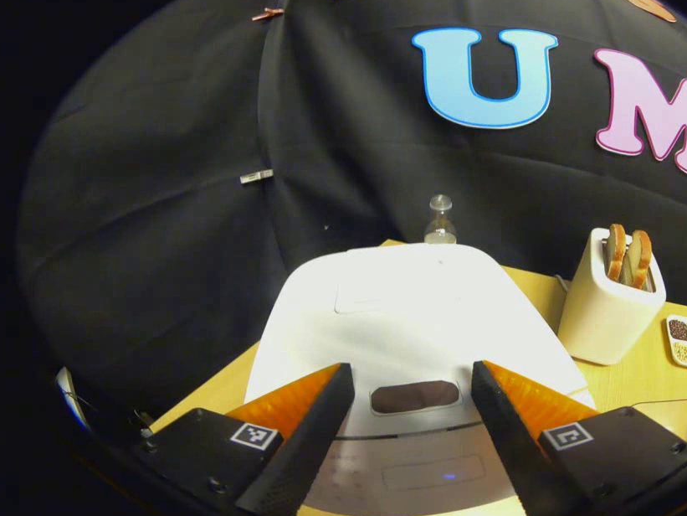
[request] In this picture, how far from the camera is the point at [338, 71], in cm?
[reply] 54.4
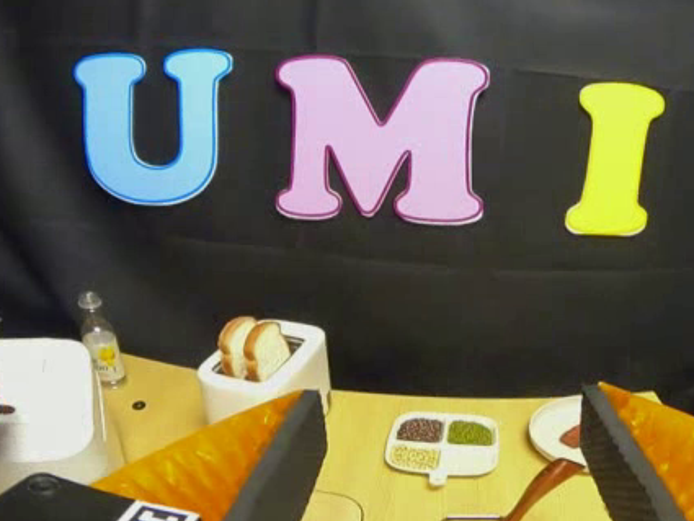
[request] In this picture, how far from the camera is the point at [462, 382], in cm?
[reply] 99.2
